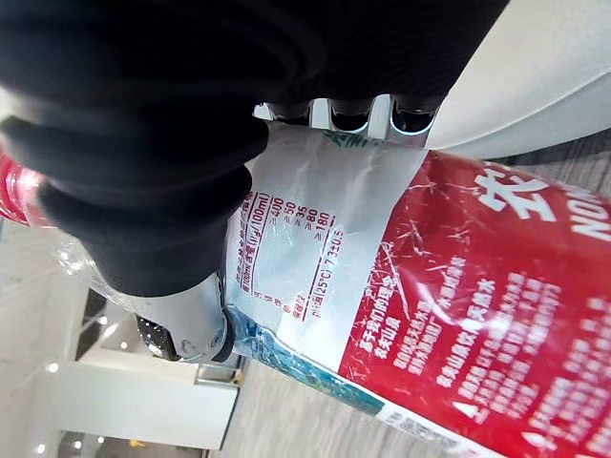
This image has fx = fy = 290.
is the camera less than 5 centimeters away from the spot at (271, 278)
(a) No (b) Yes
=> a
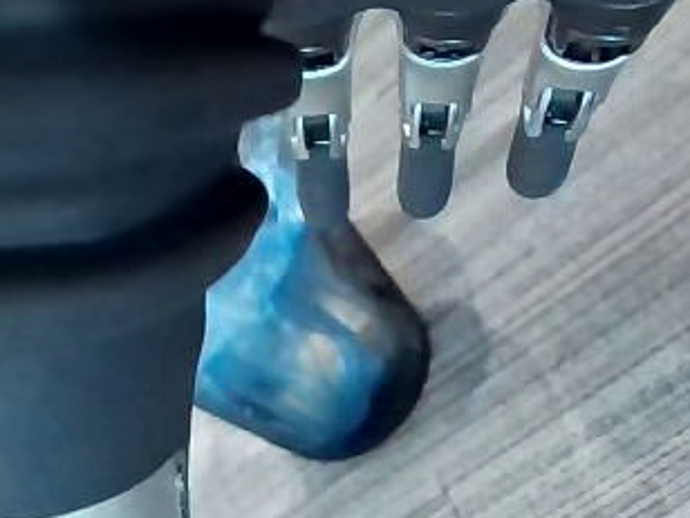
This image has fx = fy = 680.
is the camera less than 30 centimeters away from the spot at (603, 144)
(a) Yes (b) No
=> b
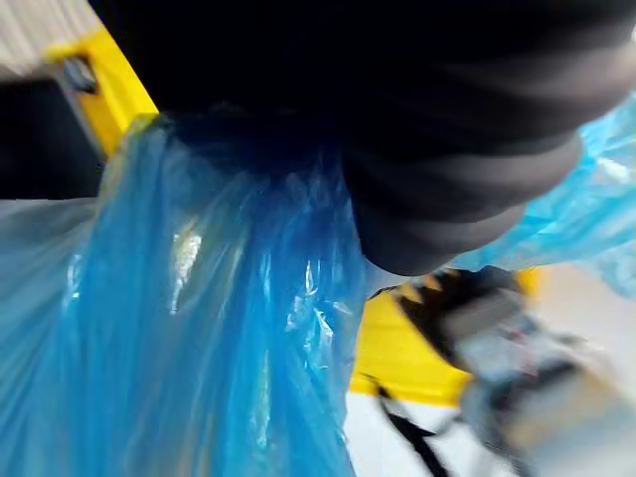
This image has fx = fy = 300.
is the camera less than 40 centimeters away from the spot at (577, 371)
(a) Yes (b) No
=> a
